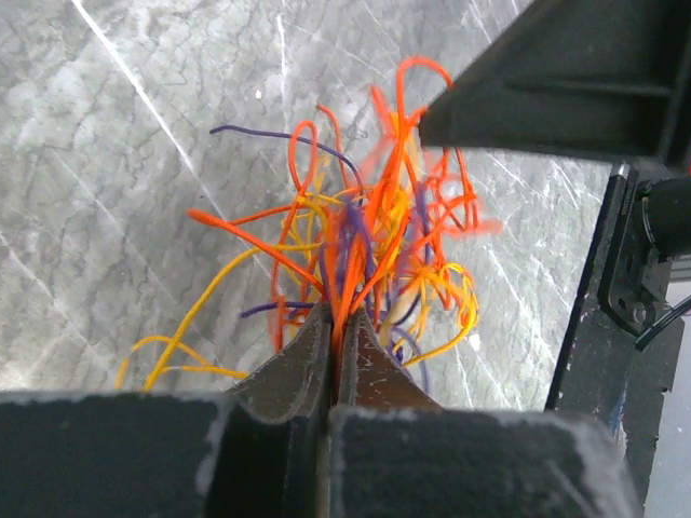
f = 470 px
> What is the distance between the camera and point (554, 109)? A rough figure will do.
I'd estimate 15 centimetres.
> Could you estimate how far point (656, 303) is from the camera? A rough figure will do.
The camera is 36 centimetres from point (656, 303).
> Can you tell how far point (83, 50) is from the camera? A rough figure will do.
Point (83, 50) sits about 19 centimetres away.
> Point (328, 87) or point (376, 484): which one is nearer the camera?
That would be point (376, 484).
> Say whether point (594, 303) is located less than 60 centimetres from the camera that shot this. (Y/N)
Y
> Estimate depth: point (52, 313). A rough figure will do.
Its depth is about 18 centimetres.
> need distance point (328, 87) to point (376, 484)
A rough figure will do.
Around 24 centimetres.
